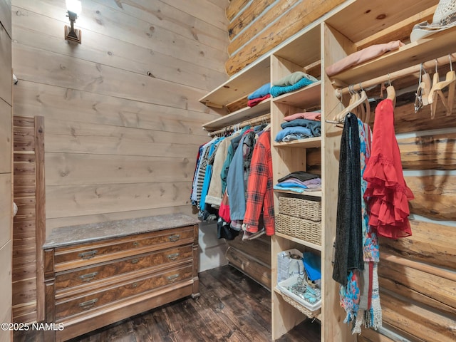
the hanging clothes at pixel [348, 204] length estimate	0.791 m
more remote of the woven storage basket at pixel [299, 228] and the hanging clothes at pixel [348, 204]	the woven storage basket
distance from the woven storage basket at pixel [299, 228] to the clothes hanger at pixel [439, 94]	0.879 m
